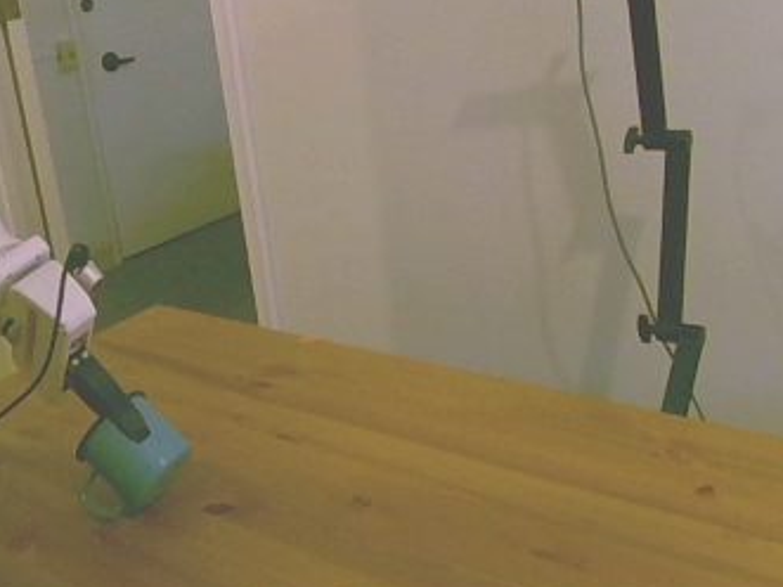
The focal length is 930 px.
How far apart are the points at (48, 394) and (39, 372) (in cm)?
2.9
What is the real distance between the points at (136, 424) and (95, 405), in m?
0.049
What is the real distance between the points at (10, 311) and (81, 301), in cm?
8.4
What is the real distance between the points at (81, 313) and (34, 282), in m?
0.051
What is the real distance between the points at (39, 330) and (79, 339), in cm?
3.9
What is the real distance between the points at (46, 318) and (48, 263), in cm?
5.0
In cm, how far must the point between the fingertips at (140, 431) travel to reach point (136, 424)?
1.4
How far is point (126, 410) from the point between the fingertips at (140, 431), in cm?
2.6
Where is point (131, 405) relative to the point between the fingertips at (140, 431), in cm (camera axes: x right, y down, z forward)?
-0.8, -2.6, -0.5
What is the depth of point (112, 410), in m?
0.870
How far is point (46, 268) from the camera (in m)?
0.845
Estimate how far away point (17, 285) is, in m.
0.830
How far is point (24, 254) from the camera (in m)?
0.854
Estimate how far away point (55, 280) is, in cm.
83.7
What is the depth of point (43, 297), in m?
0.824
